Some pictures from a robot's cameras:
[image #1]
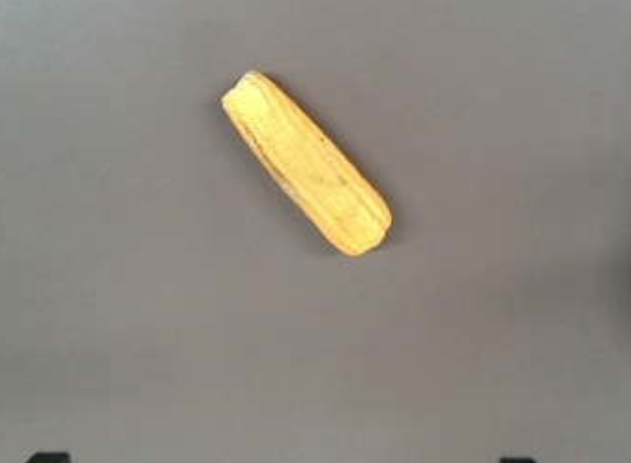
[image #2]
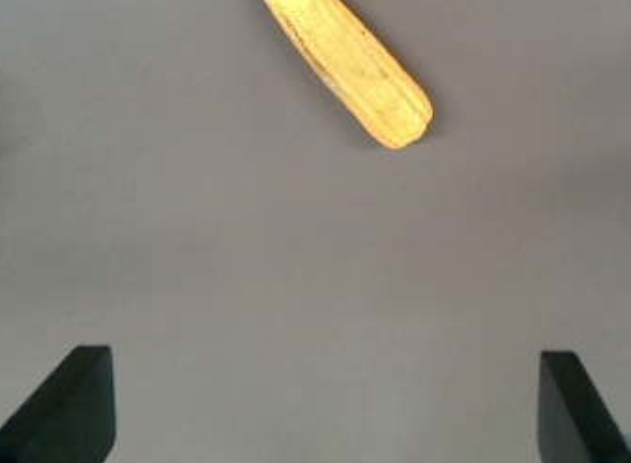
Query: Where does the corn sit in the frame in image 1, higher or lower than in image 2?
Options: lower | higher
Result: lower
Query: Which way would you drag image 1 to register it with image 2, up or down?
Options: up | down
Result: up
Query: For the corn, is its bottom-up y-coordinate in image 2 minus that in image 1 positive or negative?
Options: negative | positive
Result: positive
